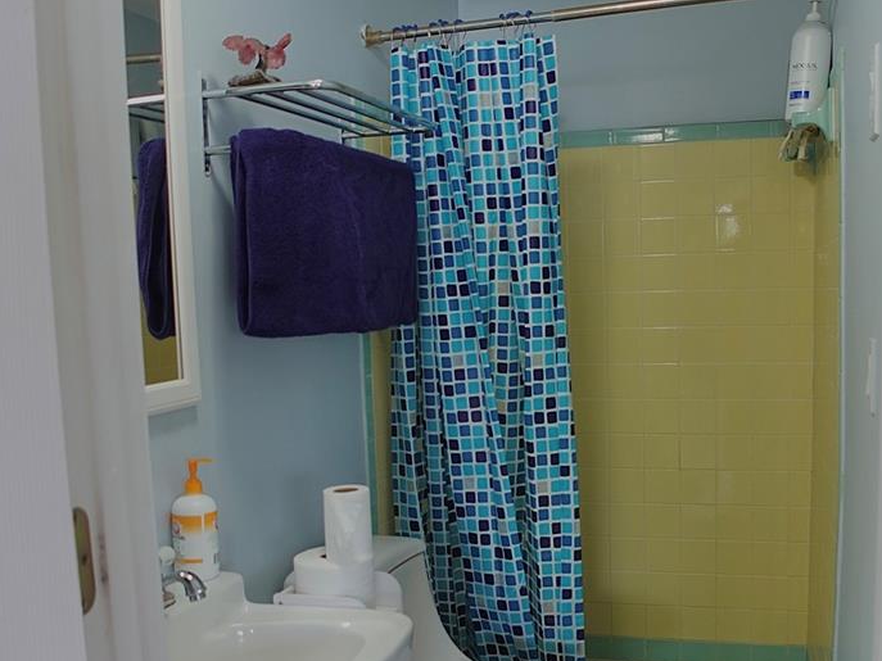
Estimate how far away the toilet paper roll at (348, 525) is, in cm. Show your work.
Edge pixels: (345, 484), (350, 567)
Physical span ≈ 14.1 cm
Span in the image = √((350 − 345)² + (567 − 484)²) = 83 px
Focal length ≈ 1030 px
Depth = focal length × physical span / span in the image = 1030 × 14.1 / 83 = 175.0 cm
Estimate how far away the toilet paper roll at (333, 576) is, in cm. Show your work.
Edge pixels: (292, 569), (375, 580)
Physical span ≈ 14.4 cm
Span in the image = √((375 − 292)² + (580 − 569)²) = 84 px
Depth = focal length × physical span / span in the image = 1030 × 14.4 / 84 = 176.6 cm
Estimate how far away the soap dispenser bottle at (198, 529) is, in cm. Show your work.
Edge pixels: (200, 458), (206, 585)
Physical span ≈ 20.1 cm
Span in the image = √((206 − 200)² + (585 − 458)²) = 127 px
Depth = focal length × physical span / span in the image = 1030 × 20.1 / 127 = 163.0 cm
